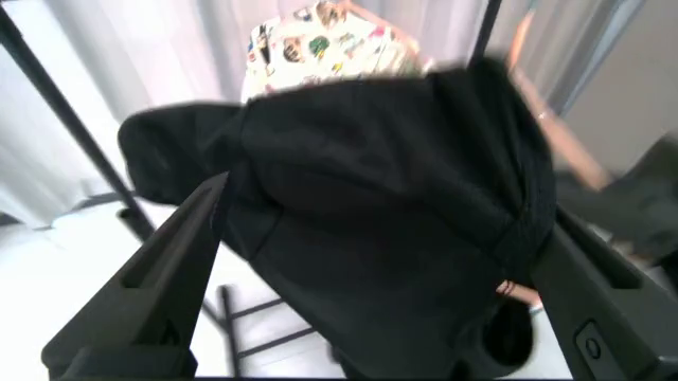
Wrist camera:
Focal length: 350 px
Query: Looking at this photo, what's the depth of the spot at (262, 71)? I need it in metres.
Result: 0.68 meters
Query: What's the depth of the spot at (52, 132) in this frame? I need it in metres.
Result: 1.26 meters
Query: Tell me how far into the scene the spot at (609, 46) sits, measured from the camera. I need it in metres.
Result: 1.36 meters
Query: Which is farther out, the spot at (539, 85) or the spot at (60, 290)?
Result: the spot at (539, 85)
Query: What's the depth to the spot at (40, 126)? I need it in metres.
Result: 1.23 meters
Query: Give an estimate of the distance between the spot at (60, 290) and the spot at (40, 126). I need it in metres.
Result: 0.62 meters
